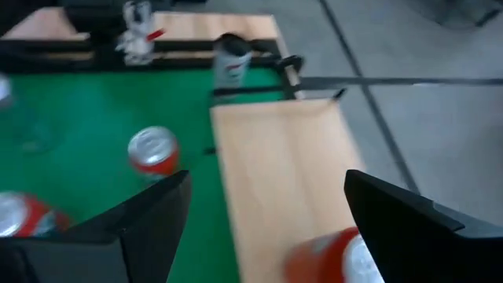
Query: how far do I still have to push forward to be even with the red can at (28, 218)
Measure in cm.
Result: 12.8 cm
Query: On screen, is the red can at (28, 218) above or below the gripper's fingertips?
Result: below
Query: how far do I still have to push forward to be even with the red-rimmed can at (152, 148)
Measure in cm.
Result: 21.4 cm
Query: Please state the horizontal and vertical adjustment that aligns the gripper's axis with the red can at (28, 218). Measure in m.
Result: left by 0.249 m, down by 0.120 m
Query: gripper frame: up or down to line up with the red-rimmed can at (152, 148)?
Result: down
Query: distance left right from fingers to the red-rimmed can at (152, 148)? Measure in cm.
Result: left by 13.8 cm
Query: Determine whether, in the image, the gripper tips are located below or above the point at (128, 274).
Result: above
